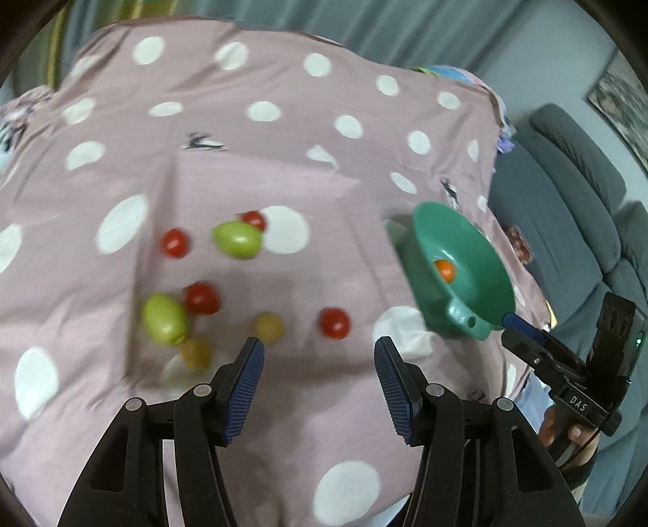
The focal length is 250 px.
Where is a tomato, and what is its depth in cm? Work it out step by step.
Pixel: (334, 321)
Edges: (318, 323), (350, 323)
Span in the image = 350 - 318 = 32 px
True span ≈ 3.0 cm
Distance = focal length · true span / span in the image = 250 · 3.0 / 32 = 23.4 cm
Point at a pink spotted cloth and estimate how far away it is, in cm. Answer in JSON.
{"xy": [187, 123], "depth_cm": 32.7}
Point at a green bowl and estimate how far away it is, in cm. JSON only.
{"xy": [476, 282], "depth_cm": 36.7}
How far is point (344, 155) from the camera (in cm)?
44.5
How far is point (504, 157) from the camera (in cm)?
66.3
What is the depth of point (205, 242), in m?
0.237
